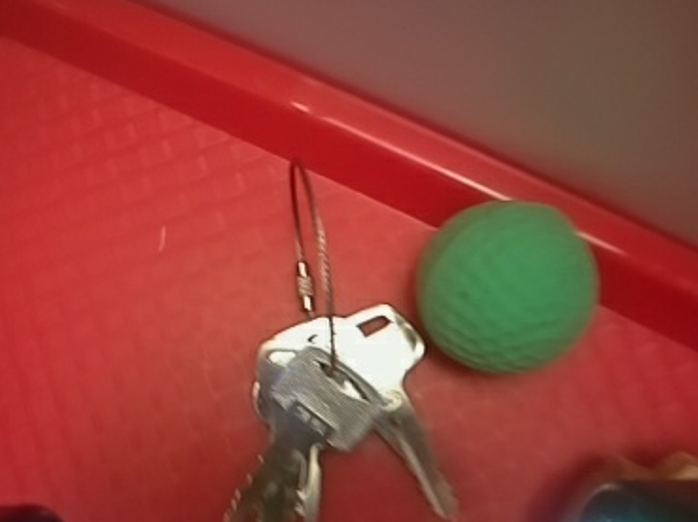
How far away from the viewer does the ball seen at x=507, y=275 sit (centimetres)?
Roughly 13.8cm.
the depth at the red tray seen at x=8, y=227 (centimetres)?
Roughly 17.5cm.
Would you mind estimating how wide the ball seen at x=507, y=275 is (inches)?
Roughly 1.6in.
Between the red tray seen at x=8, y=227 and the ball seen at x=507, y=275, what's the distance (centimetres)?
Roughly 13.5cm.
